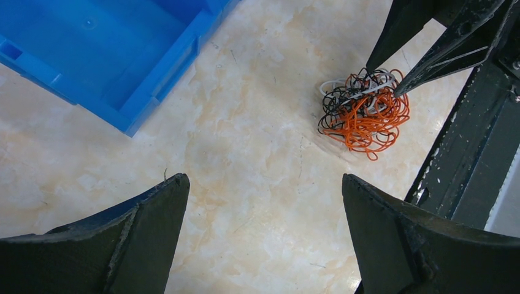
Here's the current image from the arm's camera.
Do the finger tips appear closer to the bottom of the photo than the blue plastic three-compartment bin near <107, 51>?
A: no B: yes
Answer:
B
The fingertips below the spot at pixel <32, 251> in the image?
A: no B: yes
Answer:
A
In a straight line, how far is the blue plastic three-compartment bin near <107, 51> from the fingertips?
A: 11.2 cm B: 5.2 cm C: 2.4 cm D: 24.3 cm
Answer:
D
